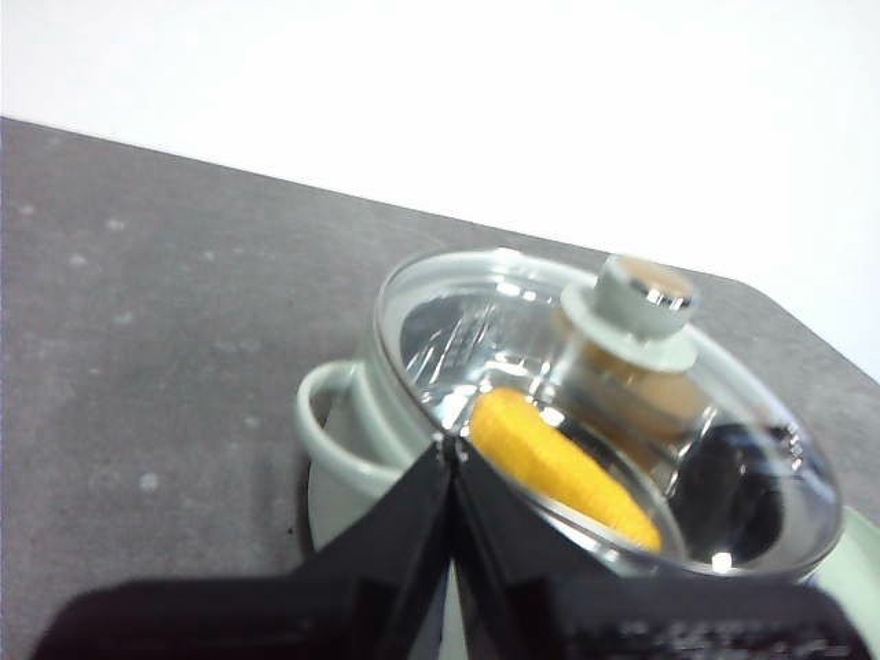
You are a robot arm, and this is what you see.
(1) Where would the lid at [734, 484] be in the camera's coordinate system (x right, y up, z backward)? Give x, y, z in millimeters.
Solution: 157, -85, -347
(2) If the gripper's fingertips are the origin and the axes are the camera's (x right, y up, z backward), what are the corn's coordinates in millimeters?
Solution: 33, -28, -213
